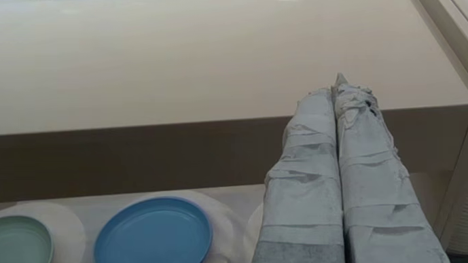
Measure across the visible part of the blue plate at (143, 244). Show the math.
Physical span ≈ 19.0 cm
Opposite edges: (95, 244), (210, 244)
Span in the image = 210 − 95 = 115 px
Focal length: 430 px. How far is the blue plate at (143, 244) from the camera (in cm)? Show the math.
Depth = focal length × physical span ÷ span in the image = 430 × 19.0 ÷ 115 = 71.0 cm
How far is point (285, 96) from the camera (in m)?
0.40
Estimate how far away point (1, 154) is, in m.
0.37
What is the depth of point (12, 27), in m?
0.49
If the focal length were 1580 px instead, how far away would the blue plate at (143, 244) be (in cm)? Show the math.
Depth = focal length × physical span ÷ span in the image = 1580 × 19.0 ÷ 115 = 261.0 cm
